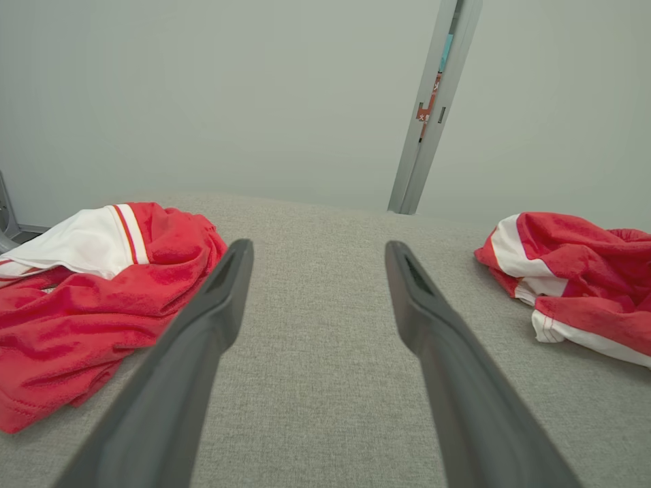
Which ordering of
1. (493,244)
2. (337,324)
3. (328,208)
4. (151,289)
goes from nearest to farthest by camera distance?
(151,289)
(337,324)
(493,244)
(328,208)

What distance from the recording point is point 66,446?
0.592 ft

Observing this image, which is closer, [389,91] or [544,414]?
[544,414]

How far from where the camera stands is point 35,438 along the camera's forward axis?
180 mm

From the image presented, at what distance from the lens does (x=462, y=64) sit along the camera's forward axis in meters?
0.679

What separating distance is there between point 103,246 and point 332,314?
0.212m

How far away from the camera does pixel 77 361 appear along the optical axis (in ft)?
0.633

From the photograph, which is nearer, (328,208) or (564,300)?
(564,300)

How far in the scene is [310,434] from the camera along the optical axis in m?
0.210

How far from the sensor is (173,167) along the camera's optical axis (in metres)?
0.764

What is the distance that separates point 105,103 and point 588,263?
2.872 ft

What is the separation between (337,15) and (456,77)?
27.5 centimetres

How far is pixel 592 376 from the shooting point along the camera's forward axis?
282 mm

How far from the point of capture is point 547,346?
30.2 cm

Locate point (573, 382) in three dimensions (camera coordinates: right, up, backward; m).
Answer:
(0.199, -0.112, -0.274)

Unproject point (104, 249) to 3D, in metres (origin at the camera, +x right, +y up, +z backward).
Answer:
(-0.195, -0.005, -0.281)

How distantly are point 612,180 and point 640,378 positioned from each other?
0.738m

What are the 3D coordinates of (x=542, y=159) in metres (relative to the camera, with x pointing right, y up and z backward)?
(0.507, 0.198, -0.788)

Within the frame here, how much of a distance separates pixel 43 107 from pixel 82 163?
0.450 feet

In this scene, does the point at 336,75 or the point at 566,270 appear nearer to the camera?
the point at 566,270

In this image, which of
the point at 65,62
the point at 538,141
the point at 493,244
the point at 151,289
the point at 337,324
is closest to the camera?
the point at 151,289

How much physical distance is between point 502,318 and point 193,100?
0.694 meters

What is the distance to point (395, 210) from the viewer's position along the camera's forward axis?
0.846 m
